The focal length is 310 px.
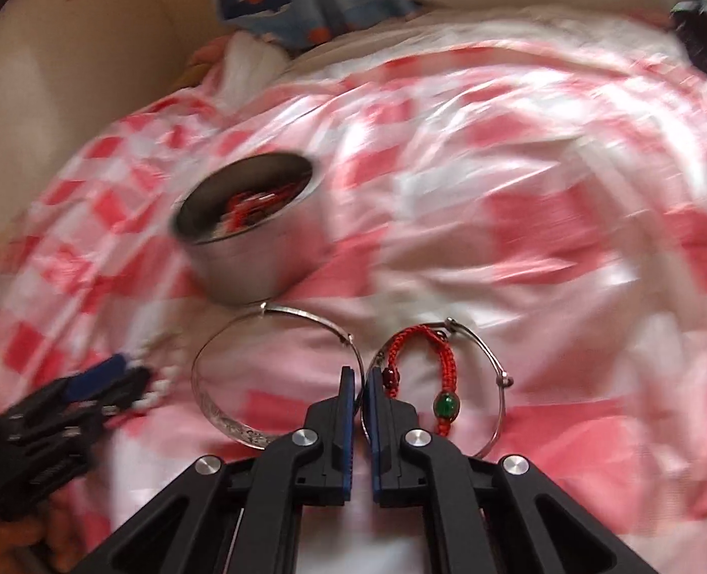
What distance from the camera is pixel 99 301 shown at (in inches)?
9.94

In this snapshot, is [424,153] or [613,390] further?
[424,153]

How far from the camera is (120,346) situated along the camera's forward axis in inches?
7.71

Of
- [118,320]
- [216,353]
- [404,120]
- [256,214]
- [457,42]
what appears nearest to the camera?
[216,353]

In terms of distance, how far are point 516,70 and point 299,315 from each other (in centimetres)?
40.9

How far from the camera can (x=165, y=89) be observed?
31.44 inches

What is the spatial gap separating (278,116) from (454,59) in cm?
26.8

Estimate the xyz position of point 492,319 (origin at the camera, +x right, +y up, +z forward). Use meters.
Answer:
(0.057, -0.013, 0.119)

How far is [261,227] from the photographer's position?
0.460 ft

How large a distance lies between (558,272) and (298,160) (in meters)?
0.16

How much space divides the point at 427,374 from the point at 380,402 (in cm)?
3.0

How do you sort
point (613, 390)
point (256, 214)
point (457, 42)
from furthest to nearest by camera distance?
point (457, 42) → point (256, 214) → point (613, 390)

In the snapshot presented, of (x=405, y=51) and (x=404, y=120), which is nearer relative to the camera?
(x=404, y=120)

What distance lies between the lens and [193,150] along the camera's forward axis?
18.06 inches

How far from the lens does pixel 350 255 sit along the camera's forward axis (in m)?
0.17

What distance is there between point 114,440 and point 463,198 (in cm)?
23.3

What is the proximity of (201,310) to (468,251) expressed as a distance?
0.518 feet

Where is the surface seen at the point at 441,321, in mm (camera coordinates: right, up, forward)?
(37, -14, 127)

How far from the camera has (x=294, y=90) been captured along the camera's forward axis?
1.339 ft

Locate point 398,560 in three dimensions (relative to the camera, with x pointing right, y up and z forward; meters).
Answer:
(0.013, -0.085, 0.069)

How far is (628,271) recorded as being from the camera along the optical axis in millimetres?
89

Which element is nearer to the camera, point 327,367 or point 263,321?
point 327,367

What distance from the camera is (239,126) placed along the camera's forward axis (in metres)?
0.37
